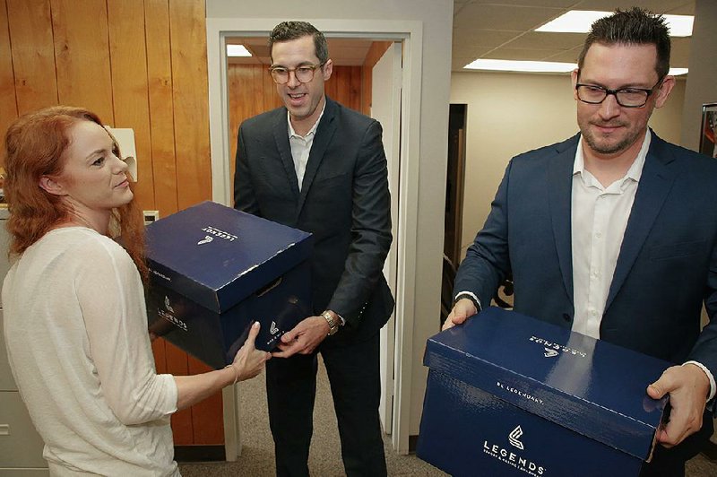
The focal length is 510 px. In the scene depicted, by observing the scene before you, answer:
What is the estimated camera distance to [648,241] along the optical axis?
1.08 metres

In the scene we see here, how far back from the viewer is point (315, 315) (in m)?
1.59

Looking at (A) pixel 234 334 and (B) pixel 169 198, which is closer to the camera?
(A) pixel 234 334

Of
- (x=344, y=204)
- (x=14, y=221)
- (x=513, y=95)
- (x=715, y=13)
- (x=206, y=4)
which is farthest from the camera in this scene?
(x=513, y=95)

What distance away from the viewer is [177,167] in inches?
84.5

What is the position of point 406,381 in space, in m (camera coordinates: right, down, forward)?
(0.23, 0.68, 2.39)

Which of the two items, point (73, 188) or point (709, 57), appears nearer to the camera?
point (73, 188)

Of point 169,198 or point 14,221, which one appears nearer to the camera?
point 14,221

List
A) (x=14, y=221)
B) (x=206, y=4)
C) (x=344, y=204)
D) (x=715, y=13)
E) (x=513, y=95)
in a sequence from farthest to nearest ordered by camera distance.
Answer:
(x=513, y=95), (x=715, y=13), (x=206, y=4), (x=344, y=204), (x=14, y=221)

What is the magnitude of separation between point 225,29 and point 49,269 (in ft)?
4.58

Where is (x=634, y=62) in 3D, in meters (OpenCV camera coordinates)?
(0.57, -0.36, 1.04)

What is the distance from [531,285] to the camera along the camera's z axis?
1225 millimetres

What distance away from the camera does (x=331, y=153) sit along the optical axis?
61.2 inches

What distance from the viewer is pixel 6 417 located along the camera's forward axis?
6.16ft

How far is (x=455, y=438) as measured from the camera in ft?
3.16

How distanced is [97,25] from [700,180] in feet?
6.95

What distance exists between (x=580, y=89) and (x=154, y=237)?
1.04m

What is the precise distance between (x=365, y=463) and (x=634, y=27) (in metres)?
1.47

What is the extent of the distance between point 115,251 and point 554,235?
94 cm

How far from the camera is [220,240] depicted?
3.96ft

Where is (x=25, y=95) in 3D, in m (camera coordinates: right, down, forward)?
(-1.35, -0.58, 2.05)

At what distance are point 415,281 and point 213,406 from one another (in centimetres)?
110

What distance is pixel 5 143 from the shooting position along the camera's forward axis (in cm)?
102
